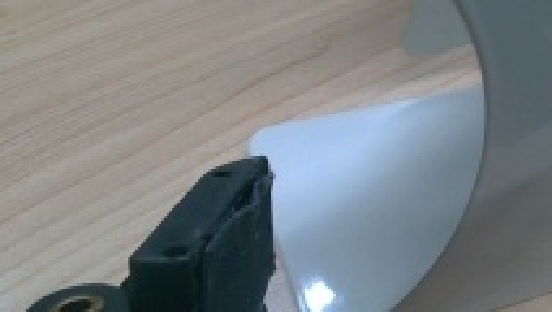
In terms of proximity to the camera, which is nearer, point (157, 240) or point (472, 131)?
point (157, 240)

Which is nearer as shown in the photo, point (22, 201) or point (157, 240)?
point (157, 240)

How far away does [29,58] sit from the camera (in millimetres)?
226

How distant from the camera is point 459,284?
0.133 metres

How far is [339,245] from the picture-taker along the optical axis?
0.161 meters

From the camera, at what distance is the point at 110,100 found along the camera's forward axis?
209 mm

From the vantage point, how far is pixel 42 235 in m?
0.169

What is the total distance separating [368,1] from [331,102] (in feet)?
0.237

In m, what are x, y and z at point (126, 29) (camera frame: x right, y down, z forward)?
(-0.057, -0.050, 0.238)

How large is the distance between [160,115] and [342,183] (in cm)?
6.8

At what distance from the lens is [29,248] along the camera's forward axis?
0.166 metres

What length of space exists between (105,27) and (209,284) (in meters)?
0.189

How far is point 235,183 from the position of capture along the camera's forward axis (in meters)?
0.091

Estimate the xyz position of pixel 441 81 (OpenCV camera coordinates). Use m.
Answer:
(0.064, -0.029, 0.212)

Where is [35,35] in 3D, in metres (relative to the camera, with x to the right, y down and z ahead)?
(-0.090, -0.046, 0.237)

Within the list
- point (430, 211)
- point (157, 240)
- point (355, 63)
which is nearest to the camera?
point (157, 240)

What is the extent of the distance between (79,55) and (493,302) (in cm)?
17.2

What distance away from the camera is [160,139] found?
194 mm

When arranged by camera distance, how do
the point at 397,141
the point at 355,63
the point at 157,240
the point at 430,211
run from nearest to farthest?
the point at 157,240, the point at 430,211, the point at 397,141, the point at 355,63

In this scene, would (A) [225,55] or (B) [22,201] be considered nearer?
(B) [22,201]

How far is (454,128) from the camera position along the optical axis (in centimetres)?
19.3

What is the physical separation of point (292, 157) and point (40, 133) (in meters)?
0.081

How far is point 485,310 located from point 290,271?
54 millimetres
